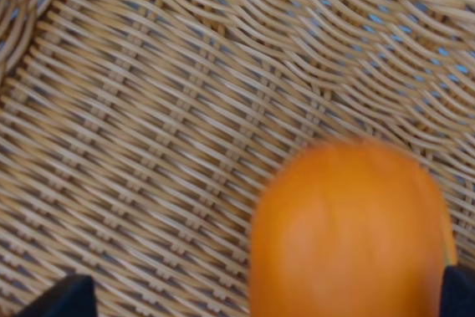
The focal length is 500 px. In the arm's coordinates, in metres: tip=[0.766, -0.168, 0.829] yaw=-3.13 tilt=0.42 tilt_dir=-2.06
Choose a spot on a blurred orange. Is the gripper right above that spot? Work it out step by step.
Blurred orange: at (352, 249)
Where the gripper would land: (239, 263)
Error right in the picture ≈ 0.025 m
Error up in the picture ≈ 0.008 m
Picture right, in the arm's axes = (cos(yaw), sin(yaw)) = (cos(-3.13), sin(-3.13)) = (-1.000, -0.012)
Picture up, in the arm's axes = (-sin(yaw), cos(yaw)) = (0.012, -1.000)
Move = error right · picture right + error up · picture up = 0.025 · (-1.000, -0.012) + 0.008 · (0.012, -1.000) = (-0.025, -0.008) m
Target = tip + move = (0.766, -0.168) + (-0.025, -0.008) = (0.741, -0.176) m
Distance to move = √((-0.025)² + (-0.008)²) = 0.026 m
Lined up (within 0.02 m)? 0.026 ≥ 0.02, so no
